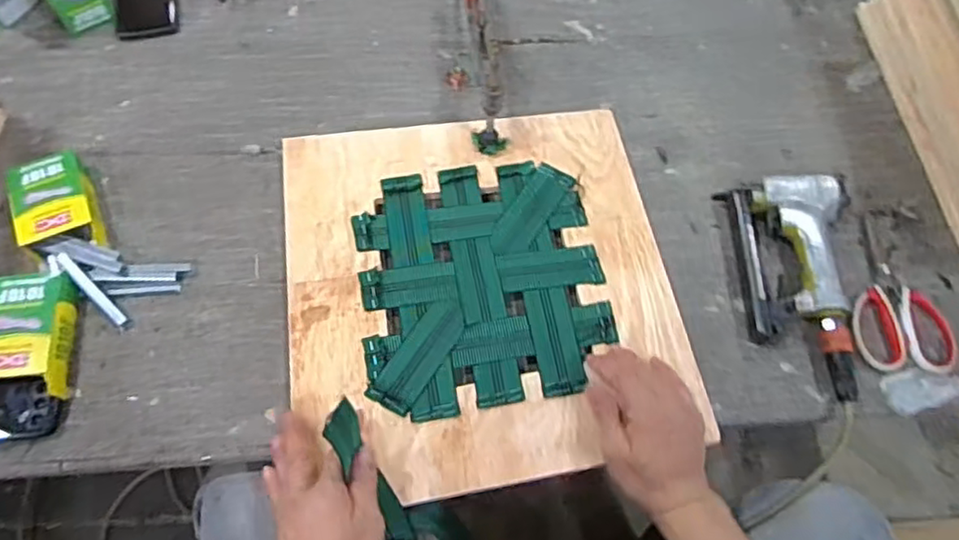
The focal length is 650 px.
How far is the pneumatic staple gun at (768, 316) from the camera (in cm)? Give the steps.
Opposite edges: (829, 174), (840, 402)
Actual size ≈ 24.4 cm
Size in the image = √((840 - 829)² + (402 - 174)²) = 228 px
Depth = focal length × actual size / size in the image = 650 × 24.4 / 228 = 69.6 cm
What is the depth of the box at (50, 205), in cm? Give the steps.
Opposite edges: (6, 199), (98, 200)
Actual size ≈ 10.2 cm
Size in the image = √((98 - 6)² + (200 - 199)²) = 92 px
Depth = focal length × actual size / size in the image = 650 × 10.2 / 92 = 72.1 cm
